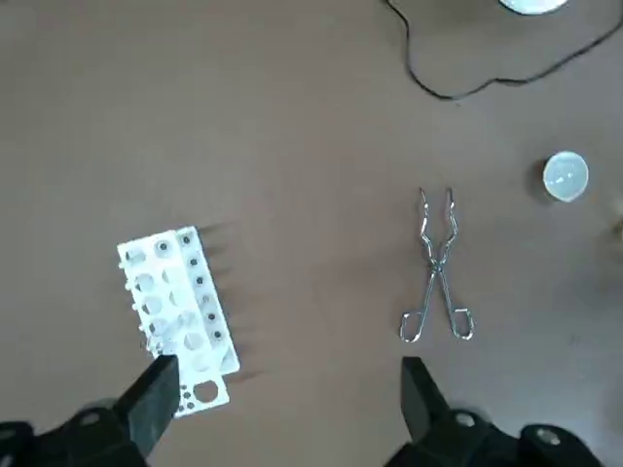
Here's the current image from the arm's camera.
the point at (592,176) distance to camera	55.1 cm
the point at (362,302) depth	55.5 cm
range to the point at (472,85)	53.0 cm
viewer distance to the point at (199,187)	52.8 cm
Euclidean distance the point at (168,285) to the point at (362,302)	26.9 cm
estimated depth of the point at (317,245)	54.3 cm
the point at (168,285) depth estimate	45.0 cm
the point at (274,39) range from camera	51.2 cm
